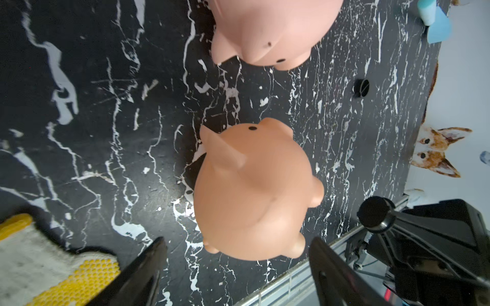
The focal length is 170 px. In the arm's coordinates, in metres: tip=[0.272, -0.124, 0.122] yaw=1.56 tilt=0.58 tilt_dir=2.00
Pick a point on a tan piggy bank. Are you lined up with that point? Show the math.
Tan piggy bank: pixel (252, 190)
Going straight down, the gripper lands at: (214, 213)
Offset right in the image ≈ 0.022 m
Offset up in the image ≈ 0.018 m
Image right, in the arm's axes = (cos(yaw), sin(yaw)) = (cos(1.56), sin(1.56)) = (0.011, 1.000)
Image up, in the arm's axes = (-sin(yaw), cos(yaw)) = (-1.000, 0.011)
Move = offset right × image right + offset up × image up = 0.022 × (0.011, 1.000) + 0.018 × (-1.000, 0.011) = (-0.018, 0.022) m
New position = tip + move = (0.272, -0.124) + (-0.018, 0.022) = (0.254, -0.102) m
Distance to move = √((-0.018)² + 0.022²) = 0.028 m
Lined up (within 0.02 m)? 0.028 ≥ 0.02, so no
